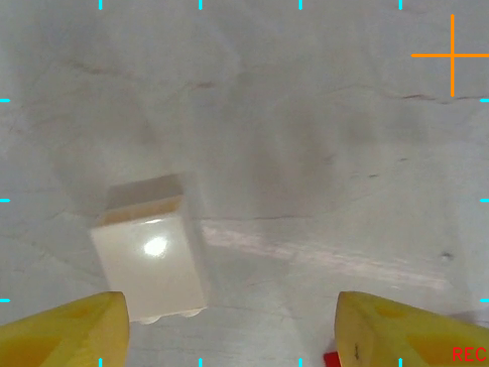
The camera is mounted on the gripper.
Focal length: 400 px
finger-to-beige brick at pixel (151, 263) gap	1.9 inches
